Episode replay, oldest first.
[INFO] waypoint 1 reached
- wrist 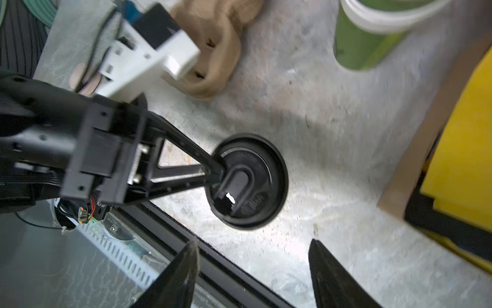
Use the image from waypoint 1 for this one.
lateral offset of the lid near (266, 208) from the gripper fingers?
1.4 centimeters right or so.
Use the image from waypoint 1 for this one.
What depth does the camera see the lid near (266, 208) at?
Around 15.7 centimeters.
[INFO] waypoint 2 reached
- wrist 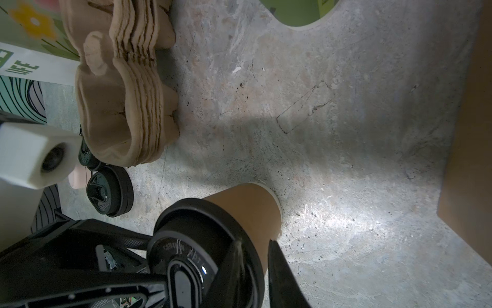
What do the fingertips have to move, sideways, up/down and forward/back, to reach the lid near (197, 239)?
I'd say 3.0 centimeters left, 0.3 centimeters up and 0.4 centimeters forward.
